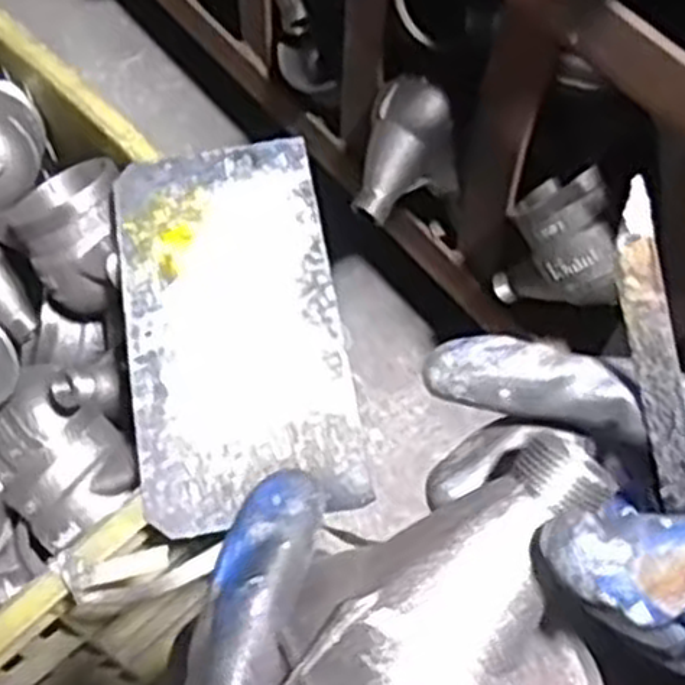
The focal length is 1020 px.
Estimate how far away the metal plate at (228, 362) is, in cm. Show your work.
Endpoints: (163, 158), (229, 528)
Actual size ≈ 21.5 cm
Apparent size = √((229 − 163)² + (528 − 158)²) = 376 px
Distance from the camera = focal length × actual size ÷ apparent size = 1020 × 21.5 ÷ 376 = 58.3 cm
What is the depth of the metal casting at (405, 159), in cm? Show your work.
Endpoints: (412, 75), (381, 225)
Actual size ≈ 10.8 cm
Apparent size = √((412 − 381)² + (225 − 75)²) = 153 px
Distance from the camera = focal length × actual size ÷ apparent size = 1020 × 10.8 ÷ 153 = 72.0 cm
